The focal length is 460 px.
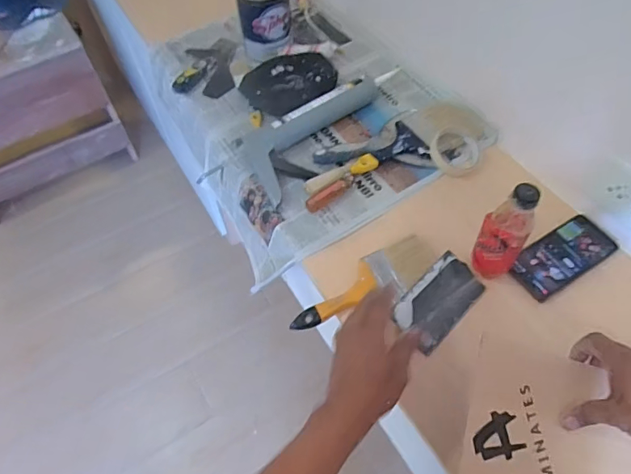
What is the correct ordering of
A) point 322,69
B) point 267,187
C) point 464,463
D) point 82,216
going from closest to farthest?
point 464,463, point 267,187, point 322,69, point 82,216

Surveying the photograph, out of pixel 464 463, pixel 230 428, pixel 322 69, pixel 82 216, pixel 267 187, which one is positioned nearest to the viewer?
pixel 464 463

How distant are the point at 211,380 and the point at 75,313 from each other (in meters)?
0.616

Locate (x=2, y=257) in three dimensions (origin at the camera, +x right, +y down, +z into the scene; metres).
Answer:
(-1.207, 0.079, 1.765)

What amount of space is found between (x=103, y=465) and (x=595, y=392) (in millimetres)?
1344

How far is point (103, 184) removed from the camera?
6.230 ft

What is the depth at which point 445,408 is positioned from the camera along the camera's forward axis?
59.1 cm

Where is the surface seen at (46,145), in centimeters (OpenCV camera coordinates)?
(-95.2, -32.5, 161.9)

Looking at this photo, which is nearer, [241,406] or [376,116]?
[376,116]

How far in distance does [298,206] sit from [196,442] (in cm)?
94.4

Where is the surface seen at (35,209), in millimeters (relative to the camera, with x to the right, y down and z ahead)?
(-1095, -109, 1787)

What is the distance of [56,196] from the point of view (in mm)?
1813

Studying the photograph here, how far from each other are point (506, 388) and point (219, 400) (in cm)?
108.5

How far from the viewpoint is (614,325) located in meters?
0.639

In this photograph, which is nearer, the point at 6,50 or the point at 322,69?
the point at 322,69

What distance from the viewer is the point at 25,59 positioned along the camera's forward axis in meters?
1.326

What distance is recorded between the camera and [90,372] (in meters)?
1.530

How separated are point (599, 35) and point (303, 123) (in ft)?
1.493

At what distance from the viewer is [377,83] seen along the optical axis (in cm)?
89.9

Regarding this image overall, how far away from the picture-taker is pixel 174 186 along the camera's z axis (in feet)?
5.998

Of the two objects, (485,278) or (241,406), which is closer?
(485,278)

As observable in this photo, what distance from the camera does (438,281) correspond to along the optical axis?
654 millimetres

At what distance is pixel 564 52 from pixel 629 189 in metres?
0.224
